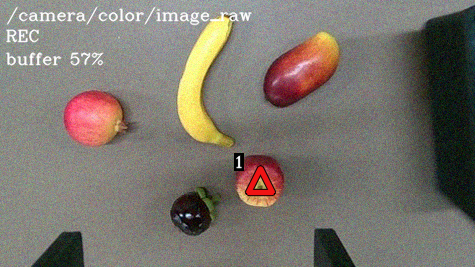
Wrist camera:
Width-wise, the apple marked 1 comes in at 2.7 in.
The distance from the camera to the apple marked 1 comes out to 21.2 in.
